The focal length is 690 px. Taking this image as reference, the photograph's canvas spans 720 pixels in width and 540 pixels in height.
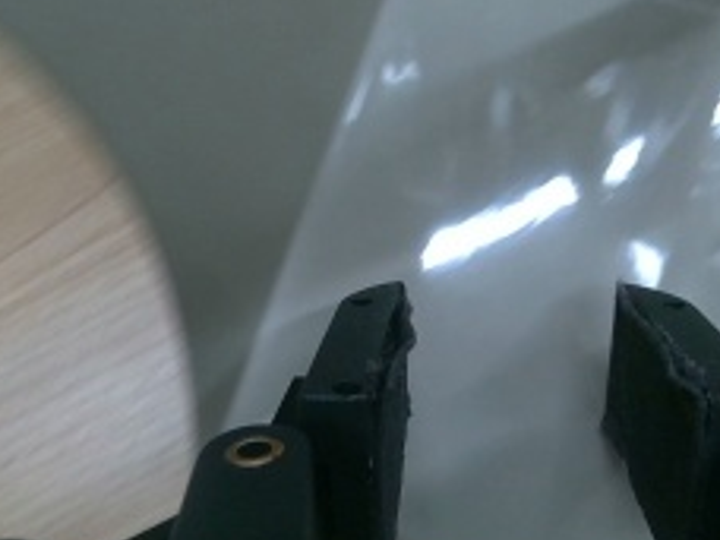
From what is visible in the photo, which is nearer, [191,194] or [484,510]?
[484,510]

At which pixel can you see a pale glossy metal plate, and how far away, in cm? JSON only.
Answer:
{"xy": [535, 241], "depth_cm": 11.8}

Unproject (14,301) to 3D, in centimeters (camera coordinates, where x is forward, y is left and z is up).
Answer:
(12.5, 5.9, -0.6)

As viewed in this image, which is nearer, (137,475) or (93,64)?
(137,475)

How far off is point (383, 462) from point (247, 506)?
0.69 inches

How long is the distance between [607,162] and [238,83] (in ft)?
0.236

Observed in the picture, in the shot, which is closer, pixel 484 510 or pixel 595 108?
pixel 484 510

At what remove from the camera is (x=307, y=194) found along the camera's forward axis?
0.417 ft

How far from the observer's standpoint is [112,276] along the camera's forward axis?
0.125 meters

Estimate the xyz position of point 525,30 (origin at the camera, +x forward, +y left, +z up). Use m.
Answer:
(0.135, -0.033, 0.048)

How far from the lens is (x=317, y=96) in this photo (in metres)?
0.135

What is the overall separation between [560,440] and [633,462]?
0.041 feet

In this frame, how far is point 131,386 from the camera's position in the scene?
0.117 m

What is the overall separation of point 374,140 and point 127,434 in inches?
2.61

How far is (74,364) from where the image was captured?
120 millimetres

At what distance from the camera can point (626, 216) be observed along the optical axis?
11.8 centimetres

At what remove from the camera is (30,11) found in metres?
0.150

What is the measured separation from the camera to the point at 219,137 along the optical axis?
0.438 ft
